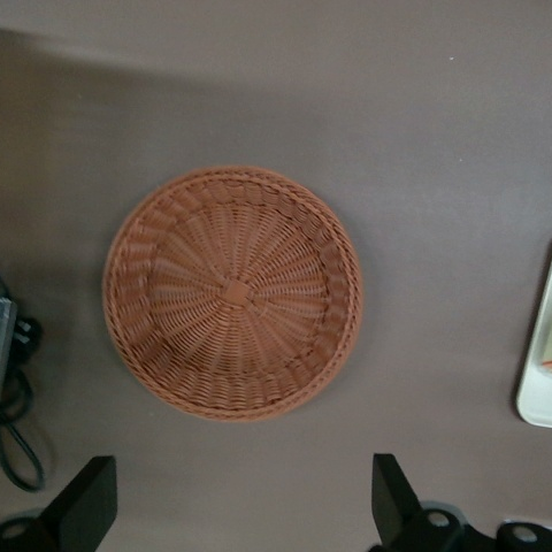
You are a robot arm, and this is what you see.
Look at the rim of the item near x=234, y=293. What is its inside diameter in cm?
27.0
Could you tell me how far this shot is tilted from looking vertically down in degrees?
6
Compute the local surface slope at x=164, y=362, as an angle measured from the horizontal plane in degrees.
44
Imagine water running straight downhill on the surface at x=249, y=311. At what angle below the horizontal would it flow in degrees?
1
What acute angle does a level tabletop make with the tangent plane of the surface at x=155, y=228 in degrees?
47
